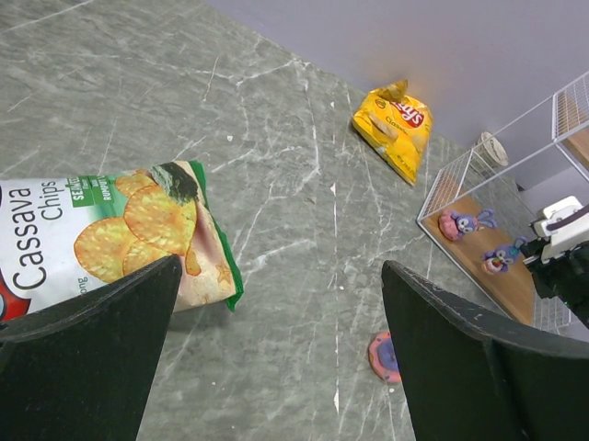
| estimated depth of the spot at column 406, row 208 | 64.5 centimetres. |
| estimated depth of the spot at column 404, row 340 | 11.8 centimetres. |
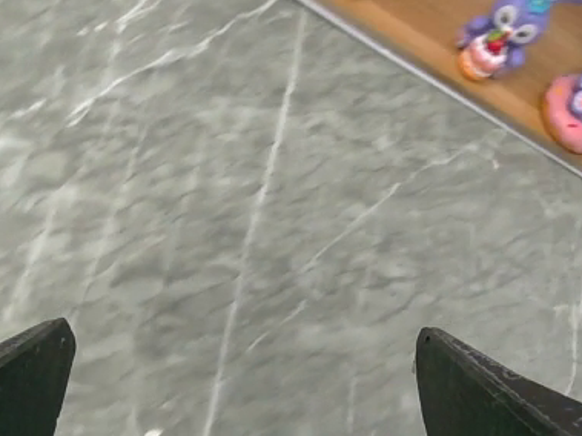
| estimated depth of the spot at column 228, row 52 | 37.8 centimetres. |
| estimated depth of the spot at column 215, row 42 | 37.8 centimetres. |
